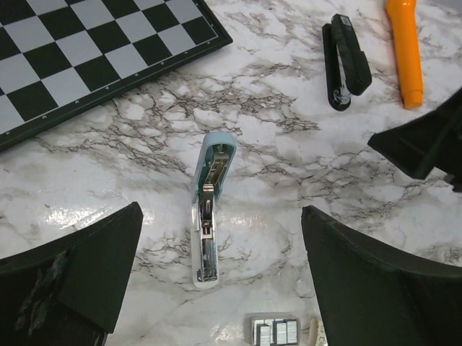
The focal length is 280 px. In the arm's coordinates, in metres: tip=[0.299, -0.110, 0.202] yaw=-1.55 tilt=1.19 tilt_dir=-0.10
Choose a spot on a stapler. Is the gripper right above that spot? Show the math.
Stapler: at (219, 144)
Going straight down, the gripper lands at: (180, 238)
Gap right in the picture ≈ 0.016 m
Gap up in the picture ≈ 0.072 m
Picture right, in the arm's axes = (cos(yaw), sin(yaw)) = (cos(-1.55), sin(-1.55)) = (0.021, -1.000)
Picture up, in the arm's axes = (-sin(yaw), cos(yaw)) = (1.000, 0.021)
Move = gap right × picture right + gap up × picture up = 0.016 × (0.021, -1.000) + 0.072 × (1.000, 0.021) = (0.072, -0.014) m
New position = tip + move = (0.299, -0.110) + (0.072, -0.014) = (0.371, -0.124) m
Distance to move = √(0.072² + (-0.014)²) = 0.073 m
Lined up (within 0.02 m)? 0.073 ≥ 0.02, so no
